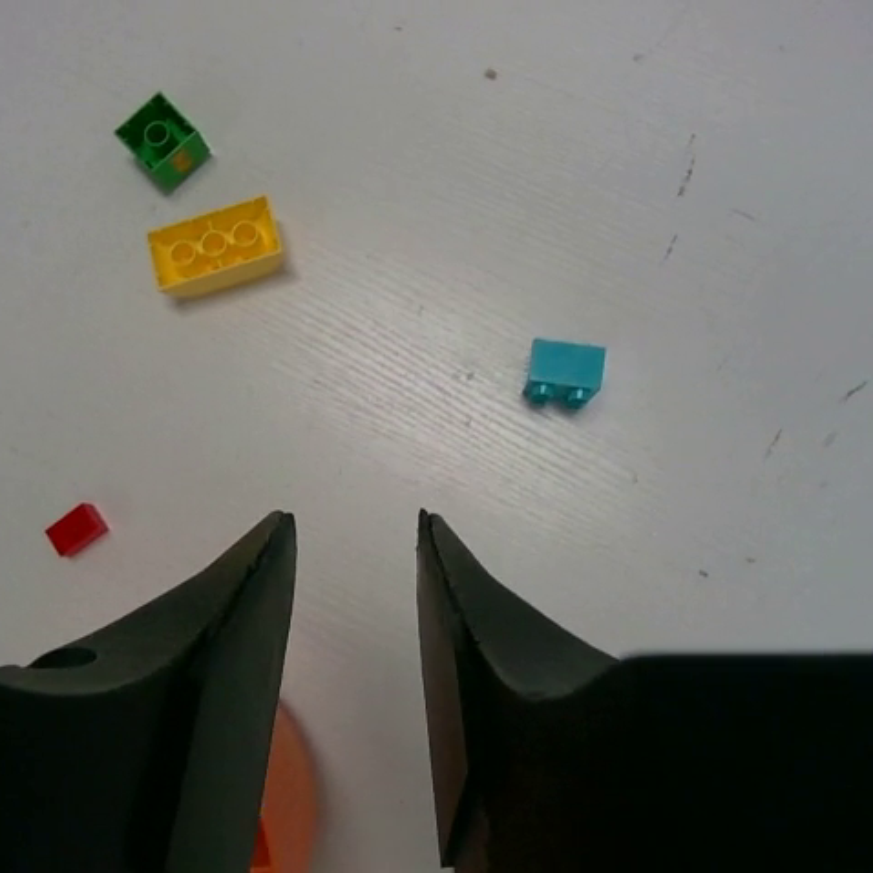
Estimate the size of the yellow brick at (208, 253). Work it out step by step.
Actual size ≈ 6.2 cm
Opposite edges: (156, 270), (276, 232)
Apparent size = √((276 - 156)² + (270 - 232)²) = 126 px
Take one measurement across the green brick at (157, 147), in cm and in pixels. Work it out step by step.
Actual size ≈ 3.2 cm
Opposite edges: (140, 164), (187, 121)
Apparent size = √((187 - 140)² + (164 - 121)²) = 64 px
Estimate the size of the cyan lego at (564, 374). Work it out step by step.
Actual size ≈ 3.1 cm
Opposite edges: (529, 370), (601, 380)
Apparent size = √((601 - 529)² + (380 - 370)²) = 73 px
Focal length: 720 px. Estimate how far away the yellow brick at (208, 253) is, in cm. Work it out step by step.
Distance from the camera = focal length × actual size / apparent size = 720 × 6.2 / 126 = 35.4 cm
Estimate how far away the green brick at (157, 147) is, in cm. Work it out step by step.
Distance from the camera = focal length × actual size / apparent size = 720 × 3.2 / 64 = 36.0 cm
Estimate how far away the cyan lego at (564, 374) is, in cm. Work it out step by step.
Distance from the camera = focal length × actual size / apparent size = 720 × 3.1 / 73 = 30.6 cm
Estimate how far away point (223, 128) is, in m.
0.375
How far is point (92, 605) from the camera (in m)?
0.351
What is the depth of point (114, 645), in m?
0.079
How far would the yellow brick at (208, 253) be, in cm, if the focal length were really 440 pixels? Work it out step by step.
Distance from the camera = focal length × actual size / apparent size = 440 × 6.2 / 126 = 21.7 cm
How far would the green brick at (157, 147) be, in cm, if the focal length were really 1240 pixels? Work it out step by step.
Distance from the camera = focal length × actual size / apparent size = 1240 × 3.2 / 64 = 62.0 cm
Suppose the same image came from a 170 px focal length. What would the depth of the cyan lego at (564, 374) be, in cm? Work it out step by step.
Distance from the camera = focal length × actual size / apparent size = 170 × 3.1 / 73 = 7.2 cm
